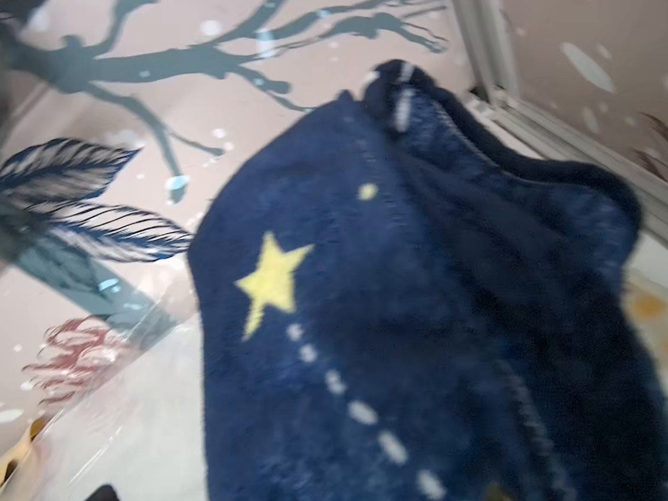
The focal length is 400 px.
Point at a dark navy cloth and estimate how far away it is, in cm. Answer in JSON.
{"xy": [454, 365], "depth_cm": 17.0}
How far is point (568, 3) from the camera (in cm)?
35.3
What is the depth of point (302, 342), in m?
0.22
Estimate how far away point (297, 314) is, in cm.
23.2
